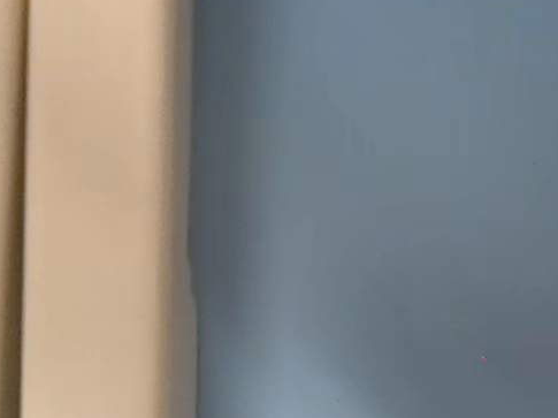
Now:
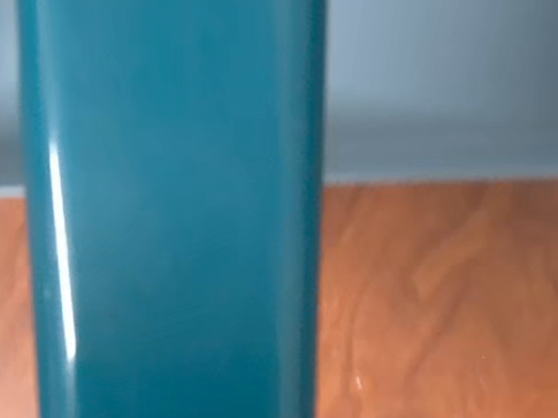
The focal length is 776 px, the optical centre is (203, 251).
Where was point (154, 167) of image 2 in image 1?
out of view
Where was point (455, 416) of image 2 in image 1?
out of view
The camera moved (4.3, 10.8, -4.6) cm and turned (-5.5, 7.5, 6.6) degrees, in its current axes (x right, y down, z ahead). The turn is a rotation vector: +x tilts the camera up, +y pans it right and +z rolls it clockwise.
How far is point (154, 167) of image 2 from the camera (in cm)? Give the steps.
Same point in image 1: out of view, so can't triangulate
Estimated depth ≈ 6.5 cm
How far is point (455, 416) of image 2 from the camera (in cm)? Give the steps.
Same point in image 1: out of view, so can't triangulate
Estimated depth ≈ 21.1 cm
